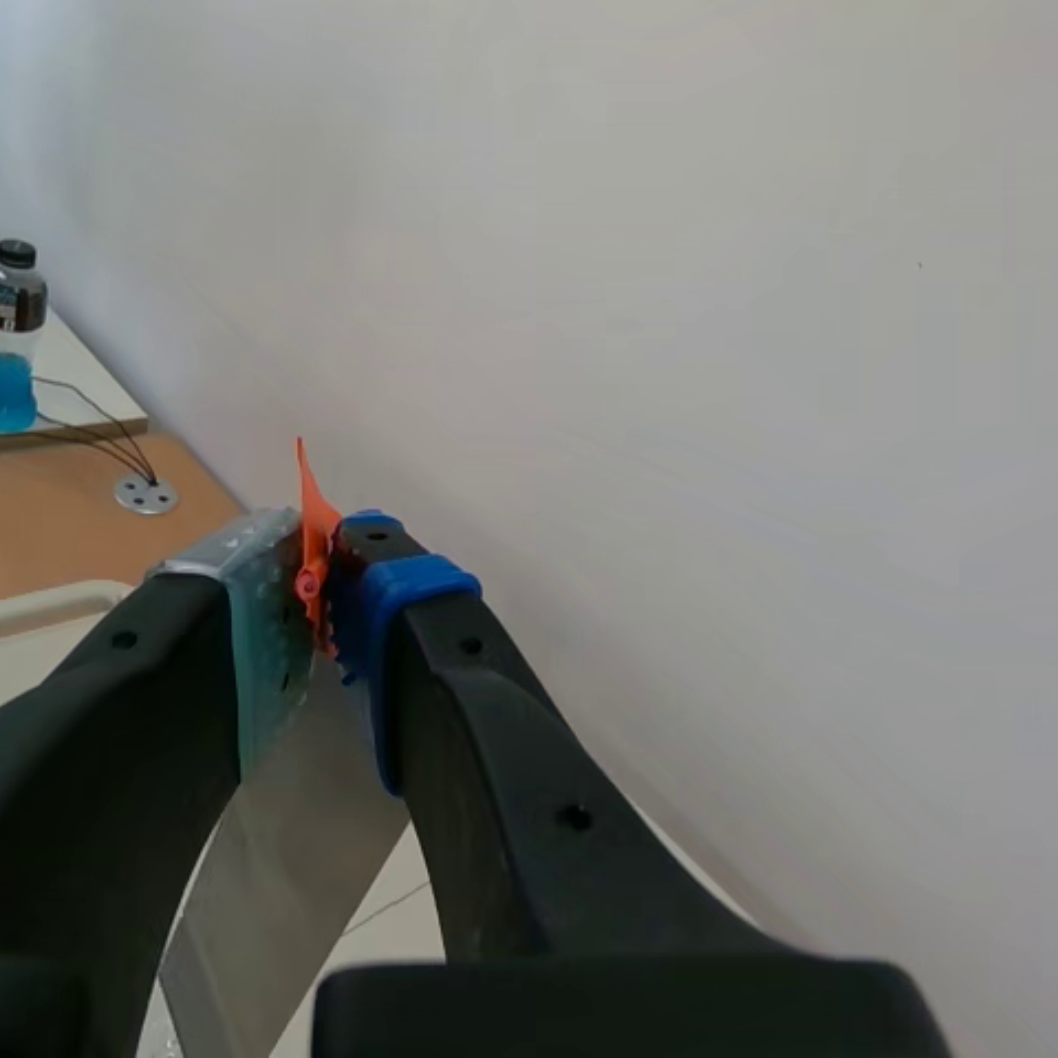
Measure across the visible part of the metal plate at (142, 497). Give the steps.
Physical span ≈ 7.4 cm
Edges: (115, 490), (178, 501)
Span in the image = √((178 - 115)² + (501 - 490)²) = 64 px
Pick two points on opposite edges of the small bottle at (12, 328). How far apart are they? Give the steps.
Physical span ≈ 22.4 cm
Edges: (8, 431), (16, 242)
Span in the image = √((16 - 8)² + (431 - 242)²) = 189 px
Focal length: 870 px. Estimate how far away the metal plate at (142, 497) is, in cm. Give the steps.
Depth = focal length × physical span / span in the image = 870 × 7.4 / 64 = 100.6 cm
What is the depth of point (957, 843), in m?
0.559
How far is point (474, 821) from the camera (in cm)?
7.2
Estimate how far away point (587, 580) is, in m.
0.728
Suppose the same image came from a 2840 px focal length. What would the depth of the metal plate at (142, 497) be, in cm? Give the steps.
Depth = focal length × physical span / span in the image = 2840 × 7.4 / 64 = 328.4 cm
